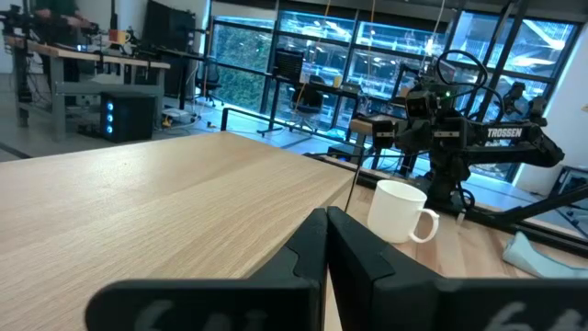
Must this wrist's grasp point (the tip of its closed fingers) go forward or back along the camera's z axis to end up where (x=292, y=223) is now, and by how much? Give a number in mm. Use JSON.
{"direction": "forward", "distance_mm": 103}

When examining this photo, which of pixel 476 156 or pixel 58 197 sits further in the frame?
pixel 476 156

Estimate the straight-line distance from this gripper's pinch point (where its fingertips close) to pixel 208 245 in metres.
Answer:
0.088

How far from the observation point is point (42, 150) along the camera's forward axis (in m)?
2.412

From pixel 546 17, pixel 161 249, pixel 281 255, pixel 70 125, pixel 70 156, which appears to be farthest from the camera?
pixel 546 17

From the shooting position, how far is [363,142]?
6.995 feet

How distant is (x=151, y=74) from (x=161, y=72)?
163 mm

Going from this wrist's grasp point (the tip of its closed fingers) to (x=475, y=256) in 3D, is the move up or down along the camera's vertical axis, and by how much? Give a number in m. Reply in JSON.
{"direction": "down", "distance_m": 0.144}

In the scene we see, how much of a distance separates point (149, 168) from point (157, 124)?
3.403 metres

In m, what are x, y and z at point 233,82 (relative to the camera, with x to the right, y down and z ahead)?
(-1.021, -1.392, 4.806)

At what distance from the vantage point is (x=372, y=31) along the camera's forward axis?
422.9cm

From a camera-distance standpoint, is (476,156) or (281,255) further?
(476,156)

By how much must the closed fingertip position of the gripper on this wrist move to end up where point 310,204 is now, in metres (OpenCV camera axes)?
(0.001, 0.011, 0.143)

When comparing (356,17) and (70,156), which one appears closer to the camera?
(70,156)

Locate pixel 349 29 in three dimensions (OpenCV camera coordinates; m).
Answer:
(0.768, -2.023, 4.328)

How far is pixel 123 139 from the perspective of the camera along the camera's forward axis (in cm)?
289.0

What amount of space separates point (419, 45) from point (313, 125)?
1823mm

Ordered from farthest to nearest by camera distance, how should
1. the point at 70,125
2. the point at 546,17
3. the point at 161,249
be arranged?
the point at 546,17, the point at 70,125, the point at 161,249

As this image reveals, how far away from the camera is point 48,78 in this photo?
2.726 meters

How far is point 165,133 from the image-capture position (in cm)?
320.6

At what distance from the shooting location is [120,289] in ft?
0.115

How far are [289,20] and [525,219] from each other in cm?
451.9

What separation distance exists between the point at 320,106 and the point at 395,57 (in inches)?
49.17

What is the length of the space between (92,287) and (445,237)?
611 mm

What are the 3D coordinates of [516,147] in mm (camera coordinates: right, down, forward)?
(524, -50, 703)

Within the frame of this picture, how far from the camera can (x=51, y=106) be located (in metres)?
2.813

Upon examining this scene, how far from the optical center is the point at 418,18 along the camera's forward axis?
13.372 feet
